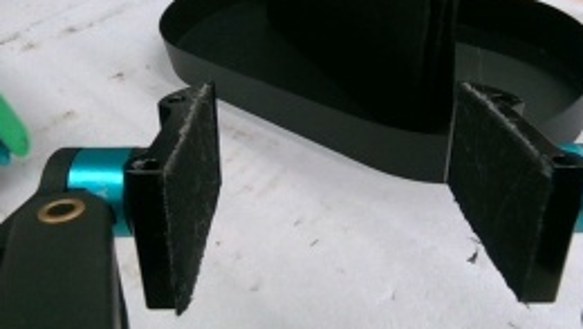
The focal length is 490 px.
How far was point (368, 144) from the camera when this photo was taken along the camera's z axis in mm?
239

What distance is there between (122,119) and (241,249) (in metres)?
0.15

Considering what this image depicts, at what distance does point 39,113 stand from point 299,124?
193mm

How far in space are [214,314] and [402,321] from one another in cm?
7.4

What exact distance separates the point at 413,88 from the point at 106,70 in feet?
0.80

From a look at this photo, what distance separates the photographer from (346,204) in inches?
9.15

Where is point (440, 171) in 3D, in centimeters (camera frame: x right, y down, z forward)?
(7.0, 0.3, 22.8)

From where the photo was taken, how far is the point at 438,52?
0.23 metres

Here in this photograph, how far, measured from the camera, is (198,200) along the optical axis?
0.09 meters

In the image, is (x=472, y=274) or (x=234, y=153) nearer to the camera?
(x=472, y=274)

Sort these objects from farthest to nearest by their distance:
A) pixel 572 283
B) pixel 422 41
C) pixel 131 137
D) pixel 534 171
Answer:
pixel 131 137
pixel 422 41
pixel 572 283
pixel 534 171

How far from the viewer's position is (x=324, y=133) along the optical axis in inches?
10.12

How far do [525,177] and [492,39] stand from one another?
0.27 metres

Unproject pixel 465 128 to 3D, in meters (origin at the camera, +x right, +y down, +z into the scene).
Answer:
(0.037, -0.008, 0.102)

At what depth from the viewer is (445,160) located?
22.2 cm

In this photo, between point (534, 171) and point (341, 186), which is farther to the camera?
point (341, 186)

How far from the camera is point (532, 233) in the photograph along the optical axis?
0.08 metres

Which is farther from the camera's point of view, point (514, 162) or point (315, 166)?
point (315, 166)

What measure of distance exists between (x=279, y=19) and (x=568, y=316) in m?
0.27

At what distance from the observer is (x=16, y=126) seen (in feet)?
0.87

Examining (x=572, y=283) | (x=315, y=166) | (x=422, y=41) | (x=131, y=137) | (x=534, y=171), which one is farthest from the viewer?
(x=131, y=137)

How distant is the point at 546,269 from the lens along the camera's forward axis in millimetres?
81

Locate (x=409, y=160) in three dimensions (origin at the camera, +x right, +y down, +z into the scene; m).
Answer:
(0.056, -0.002, 0.230)
